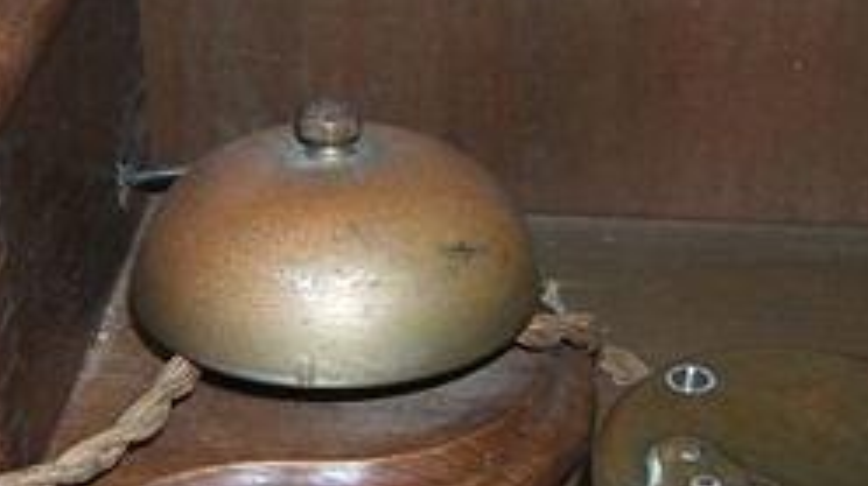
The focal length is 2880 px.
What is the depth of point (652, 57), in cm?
57.4
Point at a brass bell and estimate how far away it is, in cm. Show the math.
Pixel: (334, 256)
Edges: (138, 260), (533, 256)
Size in the image = sqrt((533 - 138)^2 + (260 - 256)^2) = 395 px
Real size ≈ 6.5 cm
Distance from the camera = focal length * real size / size in the image = 2880 * 6.5 / 395 = 47.4 cm
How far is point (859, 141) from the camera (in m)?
0.57
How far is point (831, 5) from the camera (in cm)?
56.1
